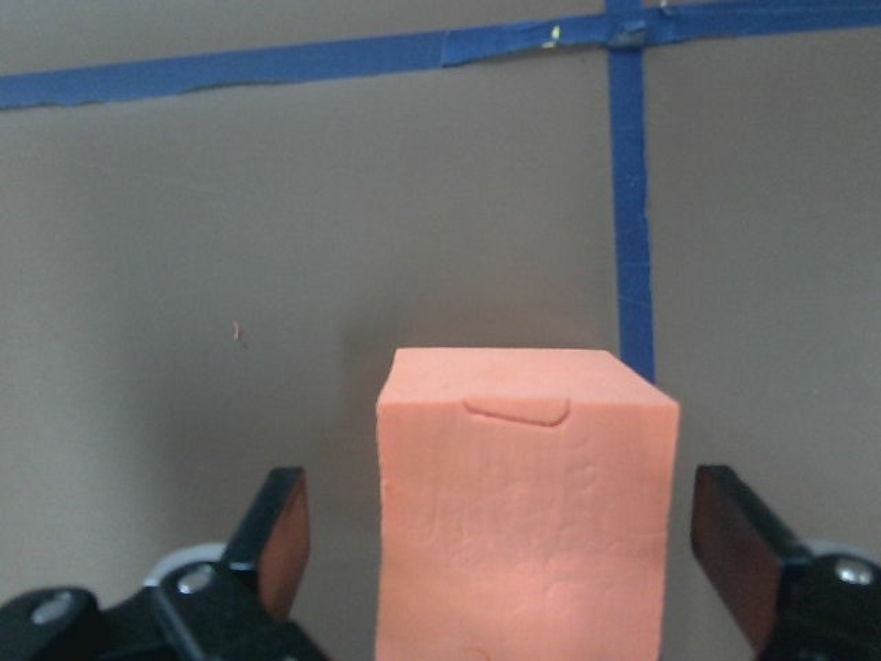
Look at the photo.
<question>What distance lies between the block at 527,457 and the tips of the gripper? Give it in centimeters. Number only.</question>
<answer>3.1</answer>
